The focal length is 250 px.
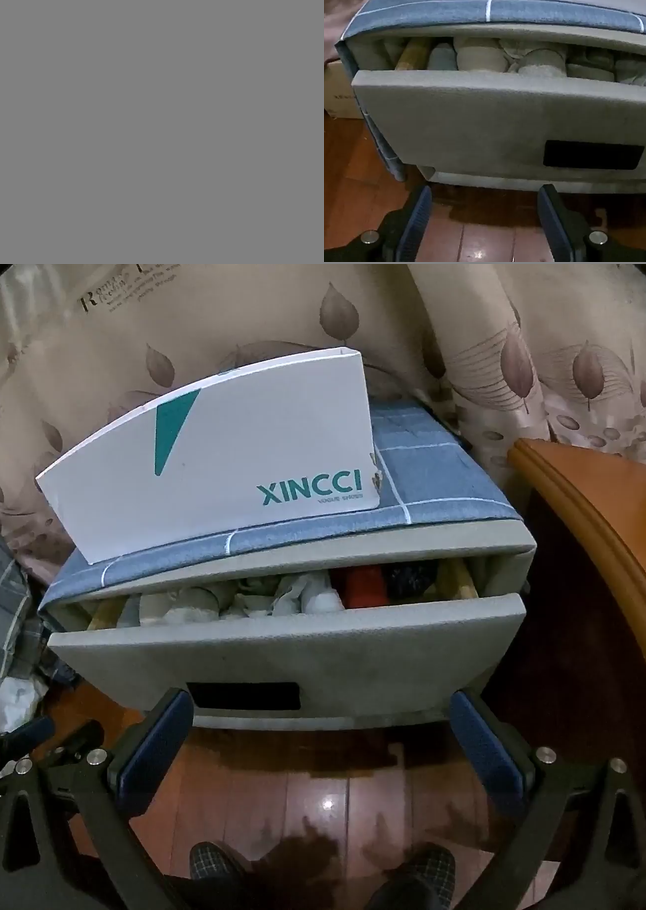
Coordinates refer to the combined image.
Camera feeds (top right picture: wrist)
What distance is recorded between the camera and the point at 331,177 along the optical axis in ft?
2.04

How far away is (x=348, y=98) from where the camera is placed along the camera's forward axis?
2.065 ft

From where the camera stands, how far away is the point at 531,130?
0.22 metres

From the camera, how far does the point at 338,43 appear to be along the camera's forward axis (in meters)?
0.20

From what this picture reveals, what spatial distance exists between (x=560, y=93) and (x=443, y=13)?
0.360ft

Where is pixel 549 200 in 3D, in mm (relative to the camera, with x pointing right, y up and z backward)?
(27, -29, -100)

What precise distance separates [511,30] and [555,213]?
141 mm

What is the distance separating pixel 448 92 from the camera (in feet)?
0.62

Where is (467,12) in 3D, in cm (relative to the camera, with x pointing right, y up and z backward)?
(-1.4, 9.3, -18.0)

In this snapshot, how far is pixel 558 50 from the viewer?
257 millimetres

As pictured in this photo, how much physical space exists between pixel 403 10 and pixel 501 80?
10.6 centimetres

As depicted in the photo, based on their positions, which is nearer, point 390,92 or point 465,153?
point 390,92

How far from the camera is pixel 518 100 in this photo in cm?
18.8

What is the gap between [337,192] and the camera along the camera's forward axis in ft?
1.96

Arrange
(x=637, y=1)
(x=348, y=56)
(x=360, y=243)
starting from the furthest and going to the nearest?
(x=348, y=56) → (x=637, y=1) → (x=360, y=243)

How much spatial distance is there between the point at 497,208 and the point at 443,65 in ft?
1.31

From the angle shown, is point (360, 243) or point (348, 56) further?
point (348, 56)
